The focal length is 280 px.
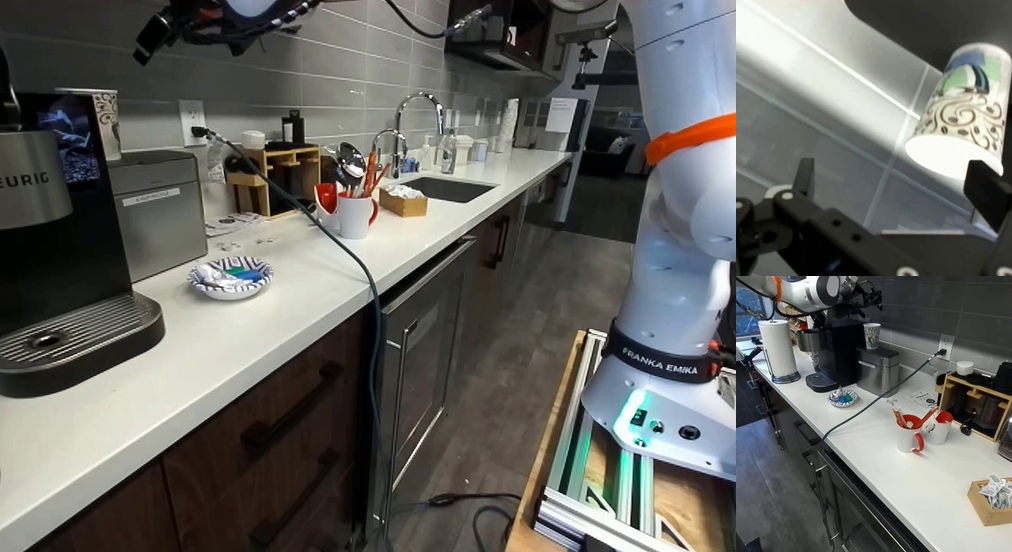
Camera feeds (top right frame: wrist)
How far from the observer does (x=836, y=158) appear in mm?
409

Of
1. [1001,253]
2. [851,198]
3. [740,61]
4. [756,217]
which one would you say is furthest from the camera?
[851,198]

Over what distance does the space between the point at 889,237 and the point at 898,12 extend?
24.7 centimetres

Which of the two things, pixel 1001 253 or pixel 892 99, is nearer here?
pixel 1001 253

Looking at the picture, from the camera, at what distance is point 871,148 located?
1.426 feet

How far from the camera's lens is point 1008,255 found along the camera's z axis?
3.16 inches

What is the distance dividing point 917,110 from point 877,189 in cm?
14.5

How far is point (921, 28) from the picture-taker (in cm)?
29.2

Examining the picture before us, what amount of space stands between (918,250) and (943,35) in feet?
0.816

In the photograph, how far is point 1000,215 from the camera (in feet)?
0.449

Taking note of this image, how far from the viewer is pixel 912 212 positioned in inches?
17.97

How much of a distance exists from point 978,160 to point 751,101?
30.3 centimetres

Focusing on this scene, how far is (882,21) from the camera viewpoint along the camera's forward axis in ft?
0.996

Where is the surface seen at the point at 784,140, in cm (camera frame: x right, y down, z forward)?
(-12.3, 0.3, 37.7)

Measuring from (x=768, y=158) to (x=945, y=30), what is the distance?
10.23 inches

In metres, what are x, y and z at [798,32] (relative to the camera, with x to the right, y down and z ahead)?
(-0.110, -0.154, 0.400)

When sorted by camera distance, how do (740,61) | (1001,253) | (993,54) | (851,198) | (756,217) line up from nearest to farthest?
(1001,253) → (756,217) → (993,54) → (740,61) → (851,198)

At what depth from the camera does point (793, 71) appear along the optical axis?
15.37 inches

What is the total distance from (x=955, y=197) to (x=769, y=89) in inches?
13.43

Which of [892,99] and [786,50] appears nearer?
[786,50]

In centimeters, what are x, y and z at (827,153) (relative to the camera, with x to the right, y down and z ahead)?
(-6.8, 2.3, 40.4)

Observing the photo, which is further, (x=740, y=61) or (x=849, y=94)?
(x=849, y=94)

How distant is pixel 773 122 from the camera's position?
37.1cm
